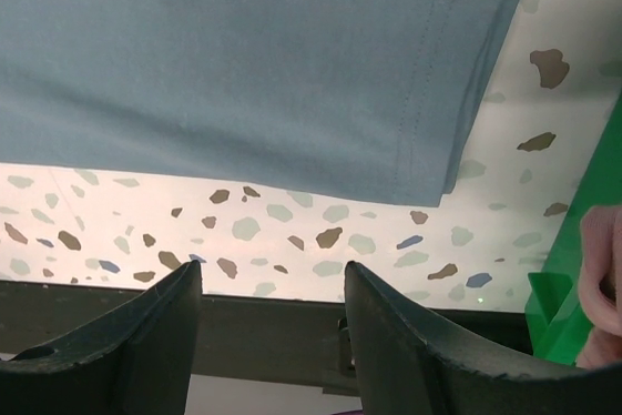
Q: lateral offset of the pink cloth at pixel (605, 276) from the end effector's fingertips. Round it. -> Right 10 cm.
